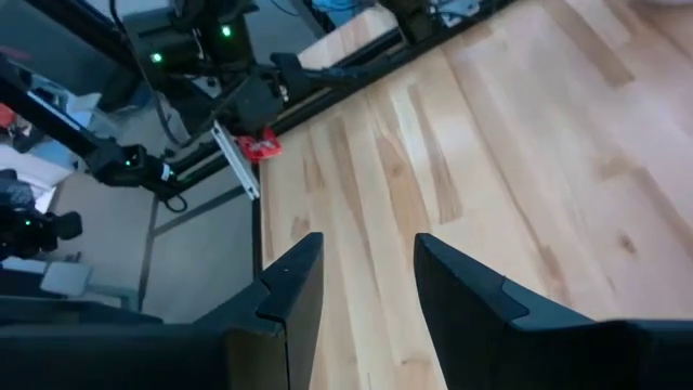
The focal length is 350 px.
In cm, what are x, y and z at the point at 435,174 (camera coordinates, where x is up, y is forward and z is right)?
(2.4, 46.5, 12.0)

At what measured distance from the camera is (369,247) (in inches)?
18.64

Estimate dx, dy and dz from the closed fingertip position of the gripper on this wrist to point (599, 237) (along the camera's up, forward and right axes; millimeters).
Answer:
(-26, 233, 239)

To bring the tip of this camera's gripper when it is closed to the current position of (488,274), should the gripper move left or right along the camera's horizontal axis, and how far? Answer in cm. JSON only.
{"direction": "right", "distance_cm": 2.1}

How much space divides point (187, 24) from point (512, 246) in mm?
436

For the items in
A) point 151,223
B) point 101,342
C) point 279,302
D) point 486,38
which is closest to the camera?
point 101,342

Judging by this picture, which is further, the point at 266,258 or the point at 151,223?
the point at 151,223

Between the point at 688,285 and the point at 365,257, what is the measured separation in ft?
1.040

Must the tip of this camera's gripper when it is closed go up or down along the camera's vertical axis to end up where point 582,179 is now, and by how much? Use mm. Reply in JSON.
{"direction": "up", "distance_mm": 33}

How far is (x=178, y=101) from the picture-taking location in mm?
463

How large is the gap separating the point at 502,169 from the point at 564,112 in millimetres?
96

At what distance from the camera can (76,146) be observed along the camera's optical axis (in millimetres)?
657

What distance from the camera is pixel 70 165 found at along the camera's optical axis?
3.423m

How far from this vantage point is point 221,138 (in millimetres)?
617

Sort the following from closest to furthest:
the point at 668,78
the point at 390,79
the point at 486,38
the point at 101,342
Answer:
the point at 101,342 → the point at 668,78 → the point at 486,38 → the point at 390,79

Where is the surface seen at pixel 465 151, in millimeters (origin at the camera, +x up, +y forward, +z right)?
(54, 456, 156)

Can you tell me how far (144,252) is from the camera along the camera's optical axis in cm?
228.3

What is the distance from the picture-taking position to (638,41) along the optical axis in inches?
15.60

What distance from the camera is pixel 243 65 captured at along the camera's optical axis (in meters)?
0.446

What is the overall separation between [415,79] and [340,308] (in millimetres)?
358

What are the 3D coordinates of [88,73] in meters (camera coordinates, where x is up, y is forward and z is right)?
(0.732, 2.129, -1.572)

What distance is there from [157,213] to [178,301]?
0.759 m

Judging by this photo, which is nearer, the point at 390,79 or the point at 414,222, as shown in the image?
the point at 414,222

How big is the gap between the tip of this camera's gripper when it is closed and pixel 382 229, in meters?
0.369

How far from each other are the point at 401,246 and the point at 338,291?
0.345 ft

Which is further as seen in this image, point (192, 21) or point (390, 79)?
point (390, 79)

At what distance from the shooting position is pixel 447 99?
502mm
